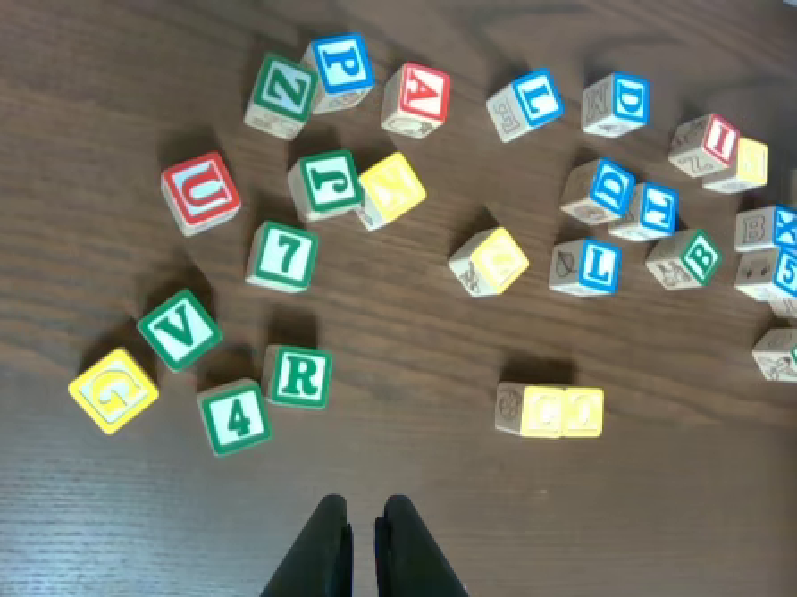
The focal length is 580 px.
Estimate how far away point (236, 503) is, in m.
0.319
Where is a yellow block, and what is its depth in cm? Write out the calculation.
Pixel: (392, 184)
Endpoints: (377, 165), (407, 209)
Size in pixels = √((407 - 377)² + (209 - 165)²) = 53 px
Actual size ≈ 2.9 cm
Depth = focal length · actual size / size in pixels = 580 · 2.9 / 53 = 31.7 cm
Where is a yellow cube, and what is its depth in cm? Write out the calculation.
Pixel: (581, 399)
Endpoints: (583, 388), (583, 437)
Size in pixels = 437 - 388 = 49 px
Actual size ≈ 3.0 cm
Depth = focal length · actual size / size in pixels = 580 · 3.0 / 49 = 35.5 cm
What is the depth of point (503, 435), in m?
0.376
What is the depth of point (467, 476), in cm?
36.7
